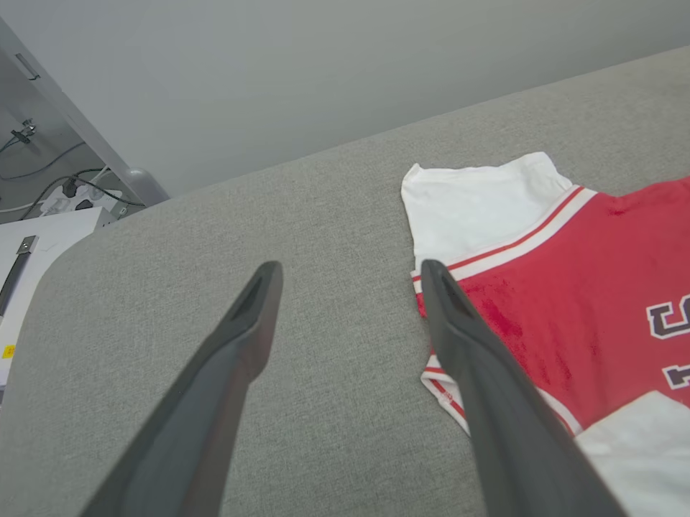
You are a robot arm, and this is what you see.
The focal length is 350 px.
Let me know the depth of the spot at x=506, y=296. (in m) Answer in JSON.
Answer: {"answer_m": 0.253}
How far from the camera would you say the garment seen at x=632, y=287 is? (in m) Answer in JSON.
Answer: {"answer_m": 0.245}
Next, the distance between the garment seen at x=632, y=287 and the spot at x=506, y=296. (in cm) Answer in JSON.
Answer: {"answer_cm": 8.7}
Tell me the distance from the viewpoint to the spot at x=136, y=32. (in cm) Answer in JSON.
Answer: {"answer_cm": 41.5}
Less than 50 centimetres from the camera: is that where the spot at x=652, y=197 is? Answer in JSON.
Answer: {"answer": true}
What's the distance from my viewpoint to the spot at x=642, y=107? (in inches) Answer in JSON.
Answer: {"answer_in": 13.8}
